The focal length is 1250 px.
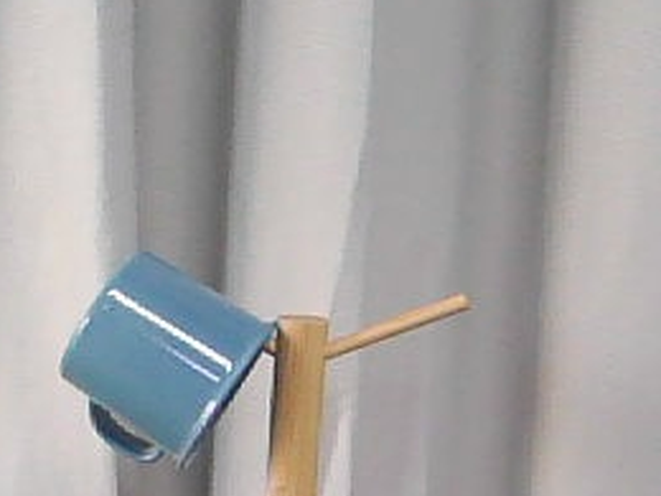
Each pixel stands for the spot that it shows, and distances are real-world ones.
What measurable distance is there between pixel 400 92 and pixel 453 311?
0.552ft

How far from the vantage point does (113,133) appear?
64.6 cm

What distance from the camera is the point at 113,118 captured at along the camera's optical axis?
2.117 feet

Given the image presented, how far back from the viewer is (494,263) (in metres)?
0.685

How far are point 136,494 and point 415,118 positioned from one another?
10.26 inches

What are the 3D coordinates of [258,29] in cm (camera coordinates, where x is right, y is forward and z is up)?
(-3.8, 65.9, 11.3)

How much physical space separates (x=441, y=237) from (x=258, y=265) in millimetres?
99

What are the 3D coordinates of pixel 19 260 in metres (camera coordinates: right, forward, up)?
(-0.167, 0.670, -0.007)

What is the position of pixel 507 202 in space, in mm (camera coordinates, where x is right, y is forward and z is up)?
(95, 682, 24)

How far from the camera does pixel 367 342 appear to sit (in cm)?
52.6

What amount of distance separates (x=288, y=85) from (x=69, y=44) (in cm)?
11.3

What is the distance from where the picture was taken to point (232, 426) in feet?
2.275

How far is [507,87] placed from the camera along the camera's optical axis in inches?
26.53

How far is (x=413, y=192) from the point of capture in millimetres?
665

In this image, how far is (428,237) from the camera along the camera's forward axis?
2.202 ft

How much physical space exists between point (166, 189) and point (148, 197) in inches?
0.50

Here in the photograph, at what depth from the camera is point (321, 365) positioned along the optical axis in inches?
20.55
